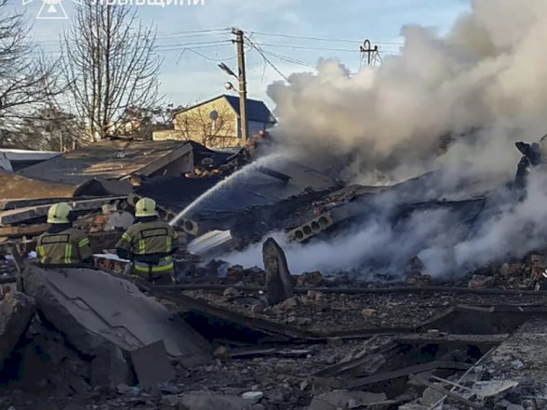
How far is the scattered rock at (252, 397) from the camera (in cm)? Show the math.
Edge pixels: (241, 396), (263, 396)
Actual span: about 15.5 cm
Span in pixels = 263 - 241 = 22 px
Focal length: about 680 px
Distance = focal length * actual span / span in pixels = 680 * 15.5 / 22 = 479.1 cm
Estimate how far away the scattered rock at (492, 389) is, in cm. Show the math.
Edge pixels: (471, 388), (518, 384)
Actual span: about 26.9 cm
Span in pixels = sqrt((518 - 471)^2 + (388 - 384)^2) = 47 px
Distance = focal length * actual span / span in pixels = 680 * 26.9 / 47 = 389.2 cm
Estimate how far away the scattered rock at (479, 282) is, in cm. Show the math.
Edge pixels: (468, 281), (493, 282)
Actual span: about 31.7 cm
Span in pixels = sqrt((493 - 468)^2 + (282 - 281)^2) = 25 px
Distance = focal length * actual span / span in pixels = 680 * 31.7 / 25 = 862.2 cm
